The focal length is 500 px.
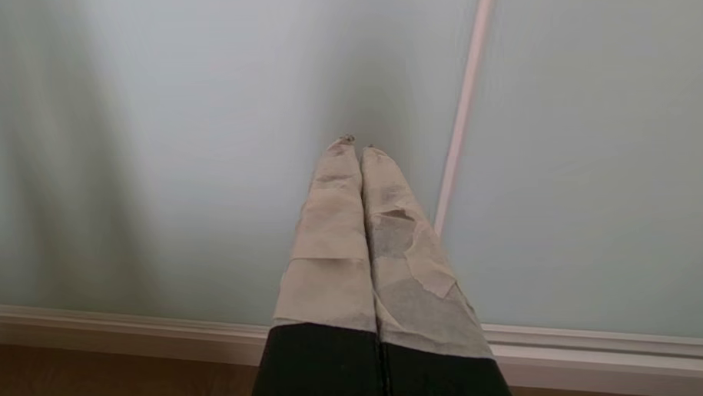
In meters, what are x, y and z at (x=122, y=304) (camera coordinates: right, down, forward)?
(-0.382, 0.179, 0.803)

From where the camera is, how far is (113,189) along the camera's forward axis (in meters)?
0.667

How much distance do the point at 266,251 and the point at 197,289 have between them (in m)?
0.145

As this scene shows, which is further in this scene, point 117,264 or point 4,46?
point 117,264

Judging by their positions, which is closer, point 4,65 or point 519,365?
point 4,65

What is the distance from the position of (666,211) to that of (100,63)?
0.724 m

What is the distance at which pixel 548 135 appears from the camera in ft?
1.986

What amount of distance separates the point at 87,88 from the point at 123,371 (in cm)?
47.0

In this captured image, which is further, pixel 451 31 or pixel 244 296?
pixel 244 296

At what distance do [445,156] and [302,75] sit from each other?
20.2 cm

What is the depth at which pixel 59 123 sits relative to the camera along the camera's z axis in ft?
2.006

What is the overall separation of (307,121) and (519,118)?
25.0 cm

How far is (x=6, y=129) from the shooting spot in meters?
0.617

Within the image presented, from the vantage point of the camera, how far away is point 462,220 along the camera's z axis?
67.6cm

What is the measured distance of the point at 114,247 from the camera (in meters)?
0.725

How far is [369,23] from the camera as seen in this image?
53.9cm

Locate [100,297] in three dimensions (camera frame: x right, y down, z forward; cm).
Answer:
(-41.6, 16.4, 79.1)

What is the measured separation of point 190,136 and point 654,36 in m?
0.536

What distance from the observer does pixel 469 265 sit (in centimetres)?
71.5

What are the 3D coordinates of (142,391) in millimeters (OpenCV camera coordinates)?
(-331, 307, 764)

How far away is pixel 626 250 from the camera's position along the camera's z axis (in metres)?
0.689
